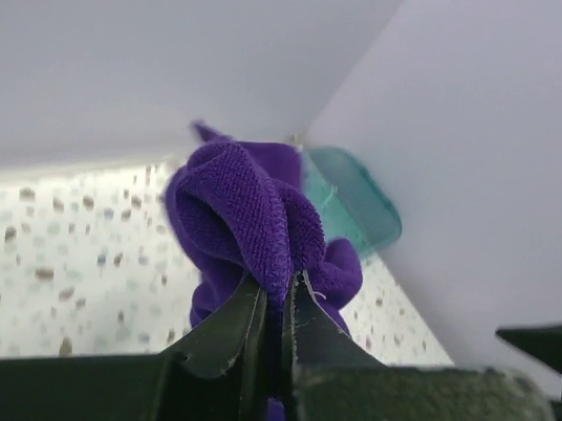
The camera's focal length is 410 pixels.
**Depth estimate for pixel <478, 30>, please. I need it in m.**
0.710 m

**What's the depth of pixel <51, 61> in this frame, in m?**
0.503 m

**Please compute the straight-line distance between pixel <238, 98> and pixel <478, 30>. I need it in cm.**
45.4 cm

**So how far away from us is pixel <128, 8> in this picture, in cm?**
50.0 cm

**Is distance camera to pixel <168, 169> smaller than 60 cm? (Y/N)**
N

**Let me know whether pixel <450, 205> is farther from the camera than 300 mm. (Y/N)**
Y

